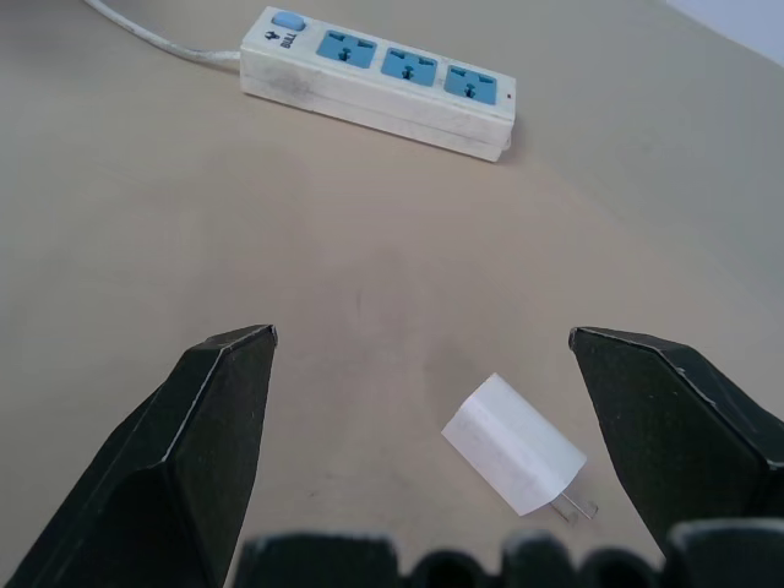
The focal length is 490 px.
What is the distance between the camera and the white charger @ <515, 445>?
Around 18.8 centimetres.
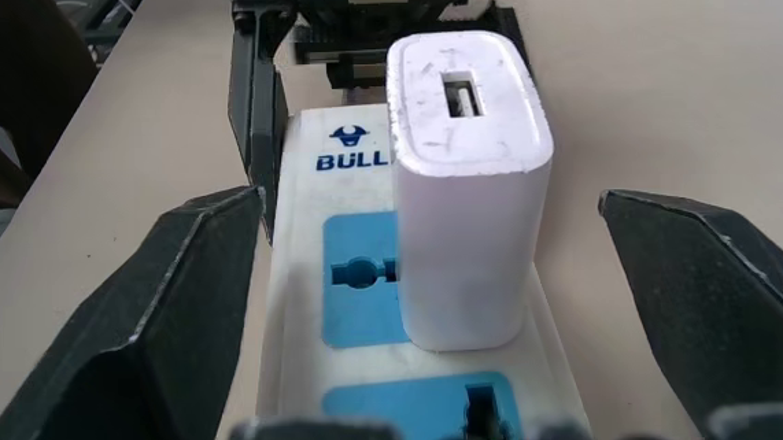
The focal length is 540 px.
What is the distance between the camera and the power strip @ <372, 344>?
Around 10.1 centimetres.
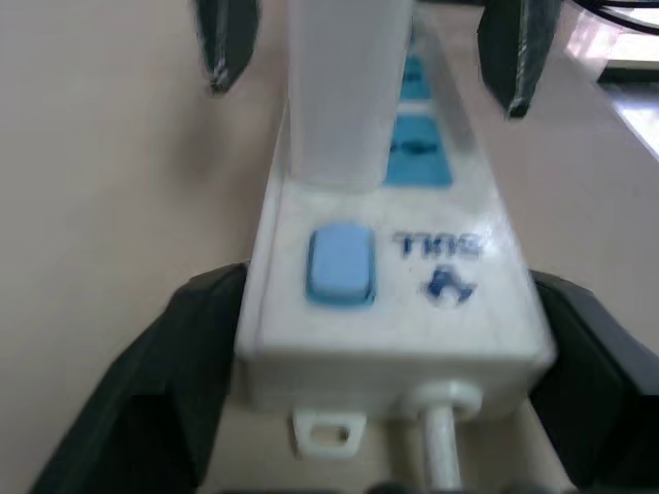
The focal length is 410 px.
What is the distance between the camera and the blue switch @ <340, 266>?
Around 8.0 centimetres.
